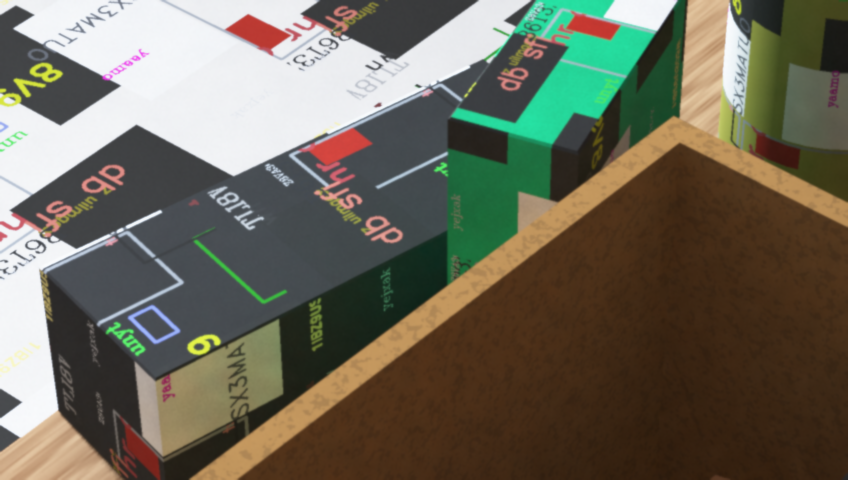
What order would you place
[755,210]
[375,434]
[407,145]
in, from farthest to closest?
[407,145] > [755,210] > [375,434]

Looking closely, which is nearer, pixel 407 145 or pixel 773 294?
pixel 773 294

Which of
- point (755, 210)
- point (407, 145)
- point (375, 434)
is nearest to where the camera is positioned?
point (375, 434)

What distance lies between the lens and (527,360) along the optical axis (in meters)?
0.730

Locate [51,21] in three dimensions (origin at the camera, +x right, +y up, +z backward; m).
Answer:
(-0.355, 0.208, -2.442)

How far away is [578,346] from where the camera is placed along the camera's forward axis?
2.462 feet

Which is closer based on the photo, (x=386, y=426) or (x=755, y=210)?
(x=386, y=426)

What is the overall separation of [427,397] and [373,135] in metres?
0.233

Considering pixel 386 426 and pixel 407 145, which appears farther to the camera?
pixel 407 145

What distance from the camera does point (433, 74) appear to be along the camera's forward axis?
2.373 meters

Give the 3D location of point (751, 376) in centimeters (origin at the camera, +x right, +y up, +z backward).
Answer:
(9.9, -4.1, -77.4)

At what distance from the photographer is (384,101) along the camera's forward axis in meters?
2.341

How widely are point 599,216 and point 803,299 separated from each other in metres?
0.066

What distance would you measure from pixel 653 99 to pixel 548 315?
0.333ft

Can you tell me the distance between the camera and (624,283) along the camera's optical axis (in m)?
0.755

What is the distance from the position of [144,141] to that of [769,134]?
1460 millimetres

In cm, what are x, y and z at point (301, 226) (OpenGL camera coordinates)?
(-4.2, 0.5, -87.5)

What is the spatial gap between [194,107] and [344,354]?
1.485 meters

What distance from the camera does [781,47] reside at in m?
0.862

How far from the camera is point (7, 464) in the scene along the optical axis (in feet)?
2.901

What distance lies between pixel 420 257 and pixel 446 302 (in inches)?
7.09

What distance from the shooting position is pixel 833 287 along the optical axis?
73.0cm

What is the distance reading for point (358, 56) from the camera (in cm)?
239.5
